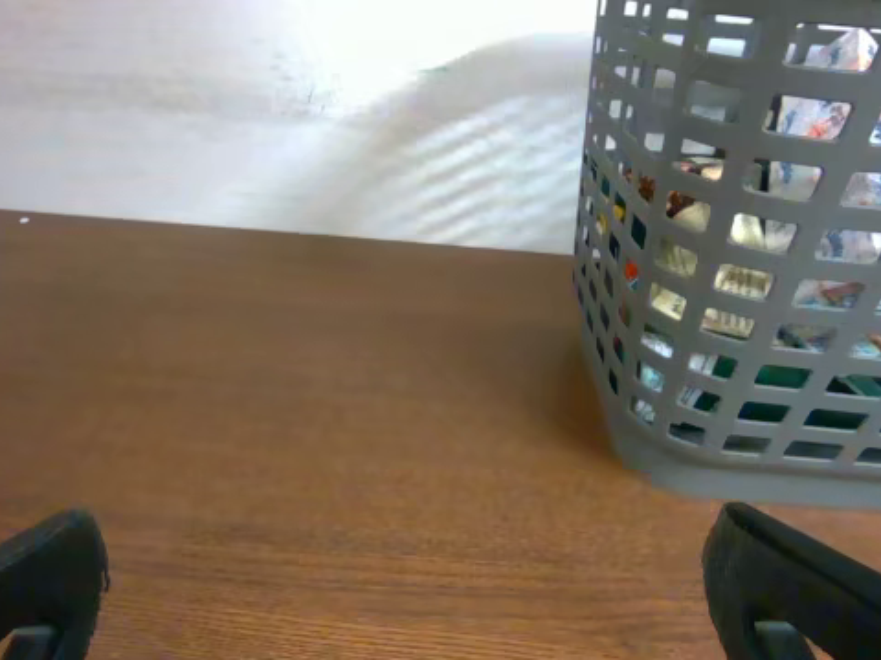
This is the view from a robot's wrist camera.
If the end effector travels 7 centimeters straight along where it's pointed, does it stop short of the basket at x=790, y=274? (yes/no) Yes
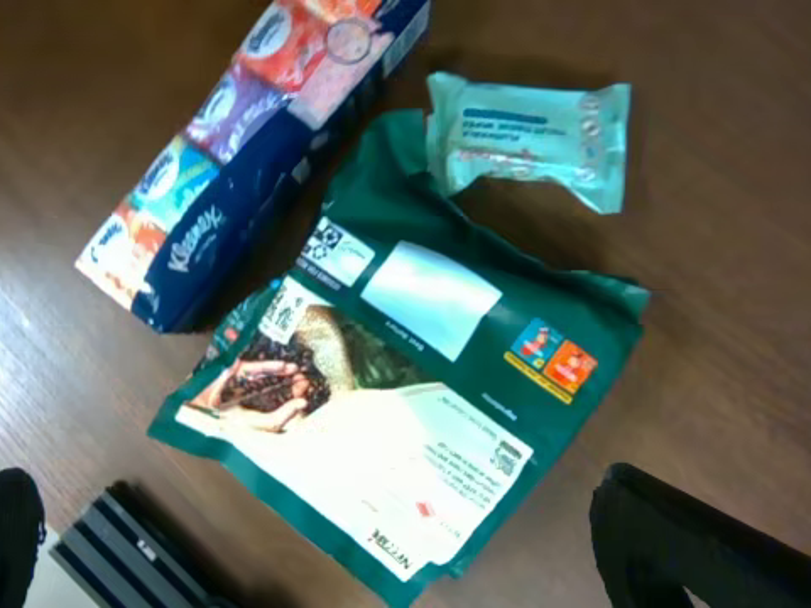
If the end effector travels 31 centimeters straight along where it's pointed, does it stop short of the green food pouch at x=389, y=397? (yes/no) No
